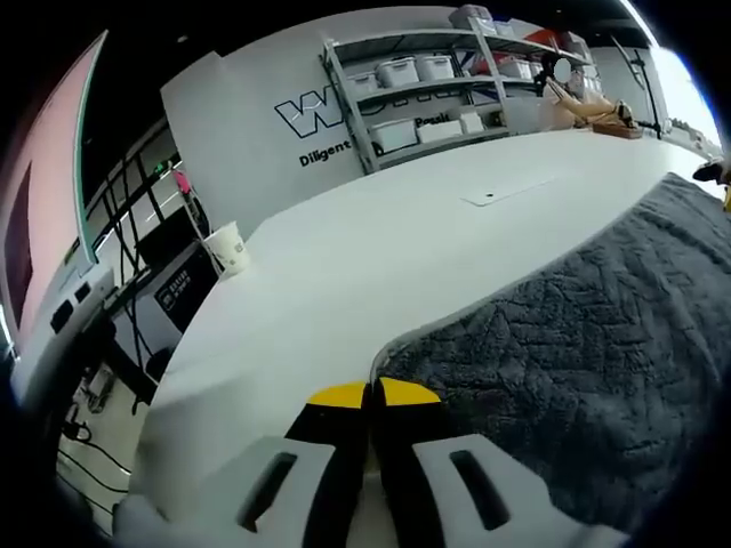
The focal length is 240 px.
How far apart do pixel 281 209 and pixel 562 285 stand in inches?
100.70

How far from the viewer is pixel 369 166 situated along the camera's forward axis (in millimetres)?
2173

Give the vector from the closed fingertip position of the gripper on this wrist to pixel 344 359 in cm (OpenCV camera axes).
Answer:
(-1.4, 0.4, 2.5)

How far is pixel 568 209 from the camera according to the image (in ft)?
0.654

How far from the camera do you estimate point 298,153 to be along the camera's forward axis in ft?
7.085

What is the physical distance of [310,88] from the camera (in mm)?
1860

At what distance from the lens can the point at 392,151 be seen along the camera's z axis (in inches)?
77.39

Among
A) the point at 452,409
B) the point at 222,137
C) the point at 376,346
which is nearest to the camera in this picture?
the point at 452,409

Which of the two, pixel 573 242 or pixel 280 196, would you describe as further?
pixel 280 196

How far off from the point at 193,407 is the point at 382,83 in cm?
232.6

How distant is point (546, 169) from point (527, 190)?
0.140m

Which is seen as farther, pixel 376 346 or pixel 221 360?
pixel 221 360

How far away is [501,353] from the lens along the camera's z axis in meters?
0.106

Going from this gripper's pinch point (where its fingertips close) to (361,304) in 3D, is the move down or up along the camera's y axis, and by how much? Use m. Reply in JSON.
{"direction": "up", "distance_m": 0.026}

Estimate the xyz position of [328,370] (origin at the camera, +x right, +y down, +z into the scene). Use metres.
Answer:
(-0.027, 0.062, 0.145)

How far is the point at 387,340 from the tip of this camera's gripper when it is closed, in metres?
0.031

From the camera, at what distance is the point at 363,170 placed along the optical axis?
2.362 m

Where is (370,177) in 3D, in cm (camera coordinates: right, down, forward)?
(0.0, -32.0, 75.9)

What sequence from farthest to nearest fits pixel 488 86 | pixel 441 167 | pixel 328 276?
pixel 488 86
pixel 441 167
pixel 328 276

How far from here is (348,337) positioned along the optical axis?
165 mm

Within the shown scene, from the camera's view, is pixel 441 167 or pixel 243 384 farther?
pixel 441 167

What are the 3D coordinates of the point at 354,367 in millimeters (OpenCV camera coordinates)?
(-10, 57, 141)

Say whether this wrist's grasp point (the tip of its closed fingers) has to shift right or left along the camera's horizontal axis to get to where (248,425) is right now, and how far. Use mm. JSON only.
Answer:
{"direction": "left", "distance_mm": 77}

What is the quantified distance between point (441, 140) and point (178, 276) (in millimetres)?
2639

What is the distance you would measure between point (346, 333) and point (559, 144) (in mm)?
850

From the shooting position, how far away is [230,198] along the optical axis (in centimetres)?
210.7

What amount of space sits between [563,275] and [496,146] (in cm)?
74.4
